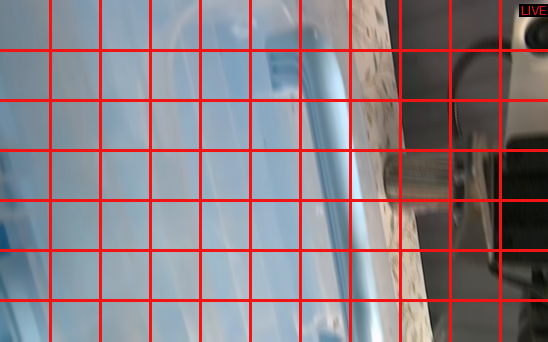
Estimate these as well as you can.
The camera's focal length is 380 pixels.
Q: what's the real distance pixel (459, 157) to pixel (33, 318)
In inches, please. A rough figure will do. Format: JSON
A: {"answer_in": 8}
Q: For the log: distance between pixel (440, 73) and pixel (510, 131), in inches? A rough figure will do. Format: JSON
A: {"answer_in": 17}
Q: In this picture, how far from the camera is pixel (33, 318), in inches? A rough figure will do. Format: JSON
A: {"answer_in": 6}
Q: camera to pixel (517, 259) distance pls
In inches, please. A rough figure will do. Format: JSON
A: {"answer_in": 7}
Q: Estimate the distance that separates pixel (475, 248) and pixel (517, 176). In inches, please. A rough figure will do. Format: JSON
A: {"answer_in": 2}
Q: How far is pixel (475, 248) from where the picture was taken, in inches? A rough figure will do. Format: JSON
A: {"answer_in": 7}
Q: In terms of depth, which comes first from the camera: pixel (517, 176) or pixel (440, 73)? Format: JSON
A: {"answer": "pixel (517, 176)"}
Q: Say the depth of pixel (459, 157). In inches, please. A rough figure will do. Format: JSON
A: {"answer_in": 8}
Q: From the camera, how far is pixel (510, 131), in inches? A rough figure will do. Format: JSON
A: {"answer_in": 8}
